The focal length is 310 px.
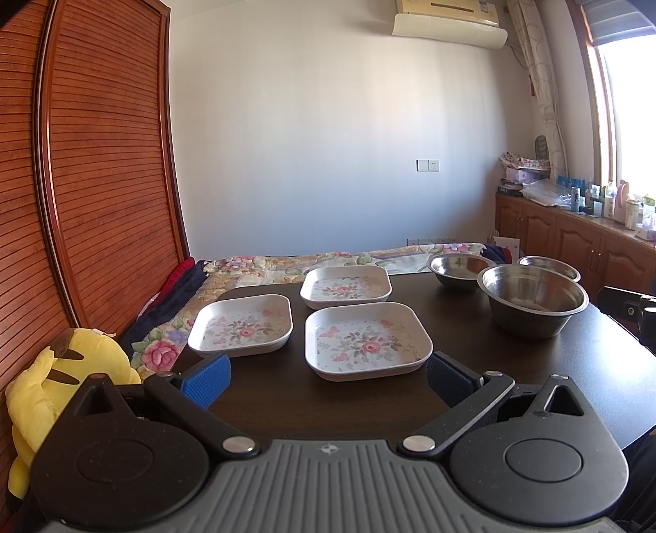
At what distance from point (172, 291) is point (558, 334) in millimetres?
1193

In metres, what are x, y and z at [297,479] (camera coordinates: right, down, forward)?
(-0.007, 0.037, 0.049)

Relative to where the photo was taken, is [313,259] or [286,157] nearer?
[313,259]

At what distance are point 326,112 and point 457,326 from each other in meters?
1.98

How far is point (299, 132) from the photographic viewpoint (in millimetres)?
1965

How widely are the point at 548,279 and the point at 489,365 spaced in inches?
8.27

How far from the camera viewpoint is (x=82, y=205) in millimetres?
641

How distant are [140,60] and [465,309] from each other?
4.594ft

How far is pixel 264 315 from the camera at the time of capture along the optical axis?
0.47m

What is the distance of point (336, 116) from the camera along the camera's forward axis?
1.92 meters

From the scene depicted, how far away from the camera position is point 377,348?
1.217 ft

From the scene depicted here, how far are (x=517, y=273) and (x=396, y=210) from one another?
183.5 cm

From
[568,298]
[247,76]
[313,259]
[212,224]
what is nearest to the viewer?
[568,298]

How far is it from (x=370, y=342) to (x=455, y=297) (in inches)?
7.71

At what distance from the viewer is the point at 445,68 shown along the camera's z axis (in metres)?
1.75

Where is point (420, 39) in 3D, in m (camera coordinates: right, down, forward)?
(0.661, -1.826, 1.662)

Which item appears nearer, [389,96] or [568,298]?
[568,298]

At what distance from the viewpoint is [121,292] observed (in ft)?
2.75

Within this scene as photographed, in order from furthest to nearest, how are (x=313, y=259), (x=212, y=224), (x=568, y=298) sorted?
(x=212, y=224)
(x=313, y=259)
(x=568, y=298)

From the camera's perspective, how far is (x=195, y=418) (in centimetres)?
6.9

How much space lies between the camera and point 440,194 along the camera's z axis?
2128mm

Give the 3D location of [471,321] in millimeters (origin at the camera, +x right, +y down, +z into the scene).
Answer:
(204, 54, 413)
